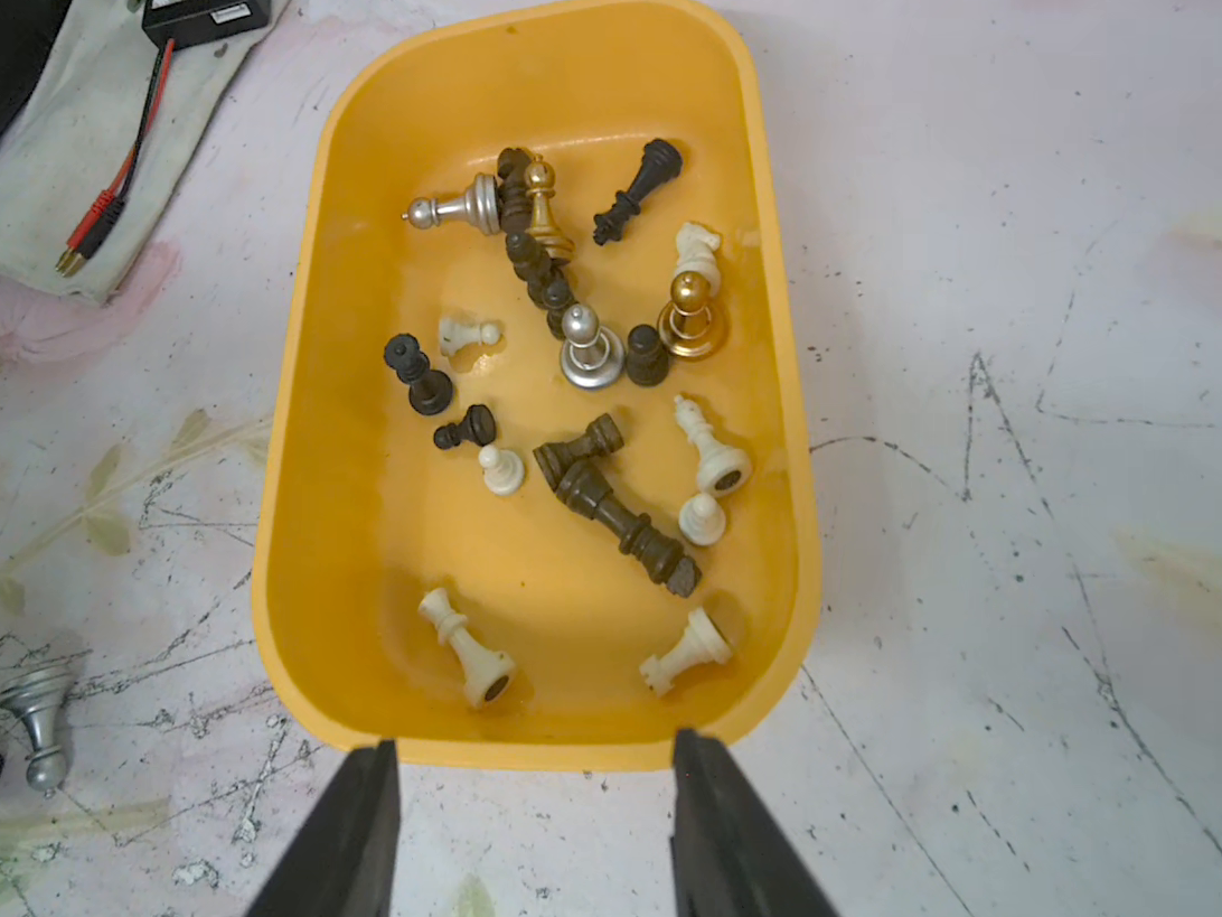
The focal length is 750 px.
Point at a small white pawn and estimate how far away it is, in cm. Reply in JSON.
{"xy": [485, 664], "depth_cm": 25.0}
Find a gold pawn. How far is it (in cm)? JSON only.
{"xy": [694, 328], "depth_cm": 27.7}
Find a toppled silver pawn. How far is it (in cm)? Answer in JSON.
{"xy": [30, 696], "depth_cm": 30.3}
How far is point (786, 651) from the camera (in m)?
0.185
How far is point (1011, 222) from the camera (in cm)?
28.0
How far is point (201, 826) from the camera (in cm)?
26.8
